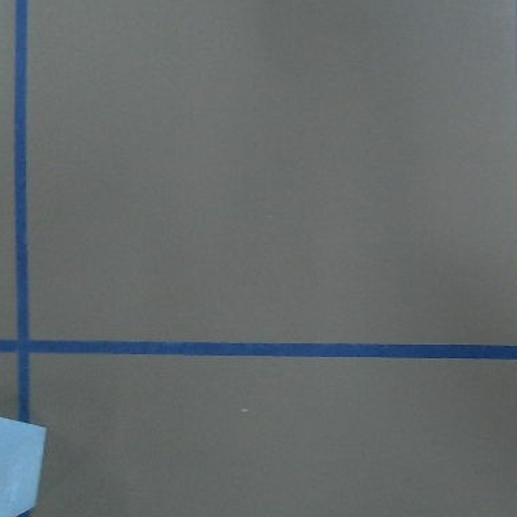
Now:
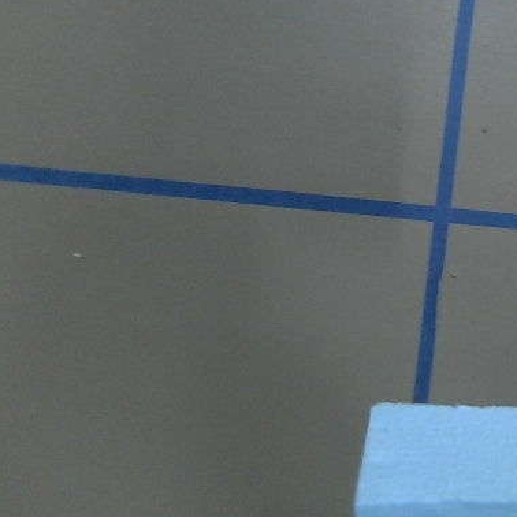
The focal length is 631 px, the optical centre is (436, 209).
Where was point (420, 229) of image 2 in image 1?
[514, 367]
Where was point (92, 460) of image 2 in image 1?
out of view
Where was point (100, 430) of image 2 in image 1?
out of view
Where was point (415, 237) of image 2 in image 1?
[510, 374]
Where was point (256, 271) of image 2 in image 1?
[379, 414]
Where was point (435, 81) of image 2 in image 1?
[513, 233]
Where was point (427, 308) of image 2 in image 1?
out of view
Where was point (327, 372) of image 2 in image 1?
[447, 498]
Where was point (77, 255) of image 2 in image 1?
[242, 410]
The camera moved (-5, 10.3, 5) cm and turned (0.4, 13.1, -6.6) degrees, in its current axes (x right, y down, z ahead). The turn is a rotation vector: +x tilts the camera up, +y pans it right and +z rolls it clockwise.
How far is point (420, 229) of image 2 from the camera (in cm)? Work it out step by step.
Same point in image 1: (514, 367)
Lens distortion: small
Without the rotation = (514, 367) rotated by (-0.4, -13.1, 6.6) degrees = (350, 372)
Shift in y = 372 − 229 = 143 px
Pixels from centre = 372 − 209 = 163 px
Depth = (focal length × move down − pixels from centre × move ahead) ÷ shift = (631 × 10.3 − 163 × 5) ÷ 143 = (6499.3 − 815) ÷ 143 = 5684.3 ÷ 143 = 39.8 cm
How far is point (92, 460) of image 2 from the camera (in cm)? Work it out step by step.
Same point in image 1: out of view, so can't triangulate
Depth ≈ 36.7 cm
